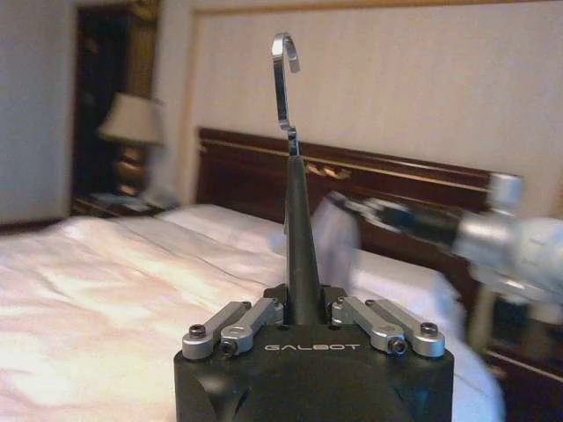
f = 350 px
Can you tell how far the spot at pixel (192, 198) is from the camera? Depth: 256.4 cm.
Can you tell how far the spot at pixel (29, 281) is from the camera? Depth: 111.2 cm.
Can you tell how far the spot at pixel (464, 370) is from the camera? Depth: 94.3 cm.
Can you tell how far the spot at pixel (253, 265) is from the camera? Depth: 137.5 cm.
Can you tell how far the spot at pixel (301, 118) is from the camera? Depth: 212.9 cm.
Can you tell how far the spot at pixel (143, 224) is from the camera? Depth: 176.7 cm.
